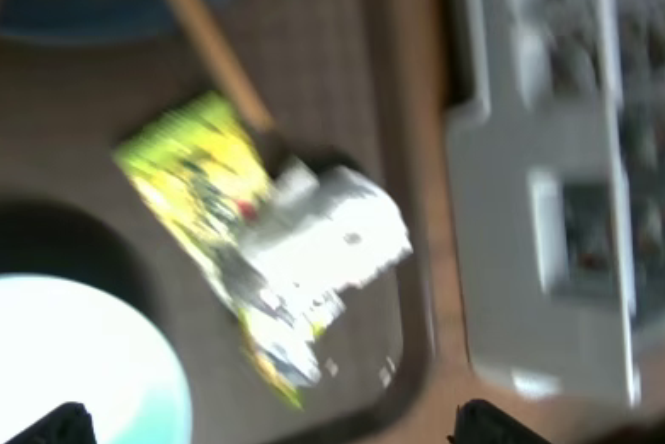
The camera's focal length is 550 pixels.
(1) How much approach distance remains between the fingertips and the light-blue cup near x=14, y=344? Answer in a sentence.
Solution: The light-blue cup is 11.6 cm ahead.
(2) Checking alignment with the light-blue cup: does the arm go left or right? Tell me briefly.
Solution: Left.
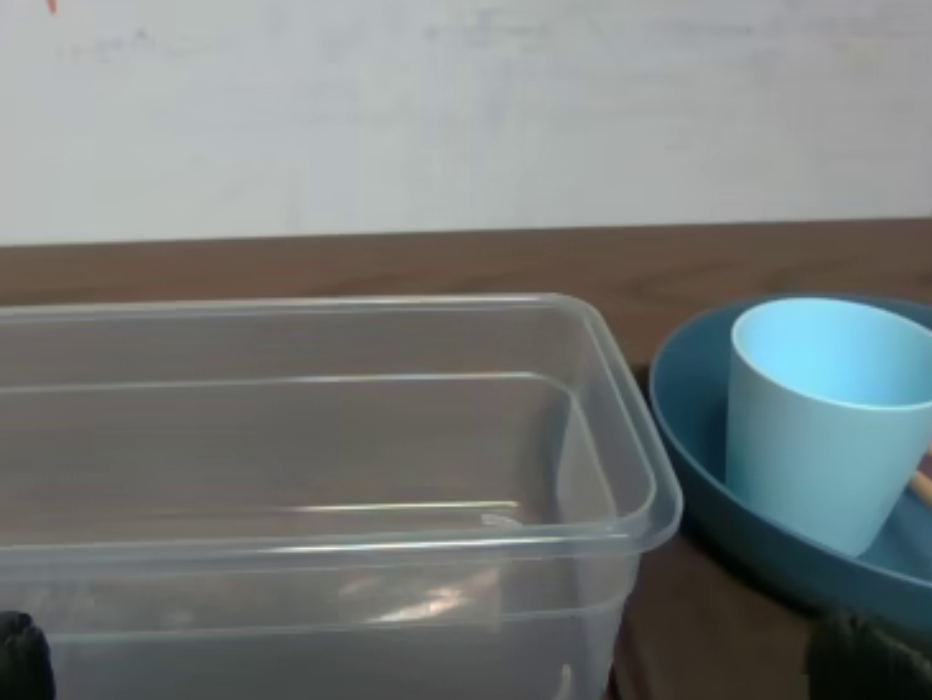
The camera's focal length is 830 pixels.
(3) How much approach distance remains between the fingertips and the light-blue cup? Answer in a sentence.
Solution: The light-blue cup is 21.8 cm ahead.
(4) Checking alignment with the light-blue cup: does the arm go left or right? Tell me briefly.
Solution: Right.
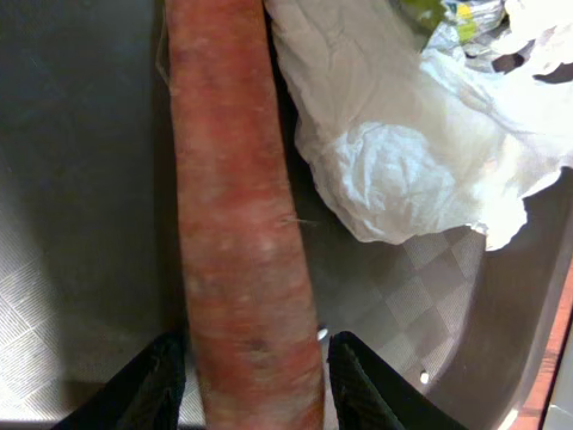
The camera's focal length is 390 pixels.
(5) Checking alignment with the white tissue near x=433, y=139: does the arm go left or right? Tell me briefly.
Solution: Right.
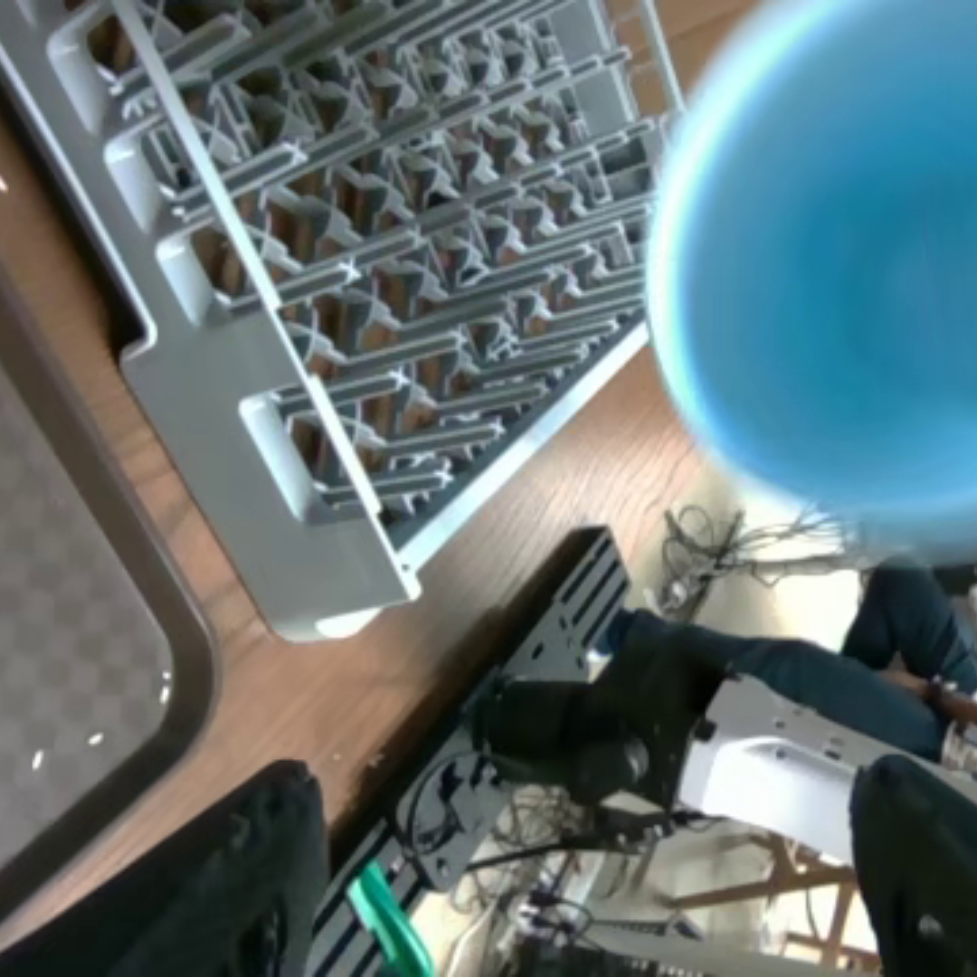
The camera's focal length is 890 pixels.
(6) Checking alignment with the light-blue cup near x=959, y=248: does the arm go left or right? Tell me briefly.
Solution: Right.
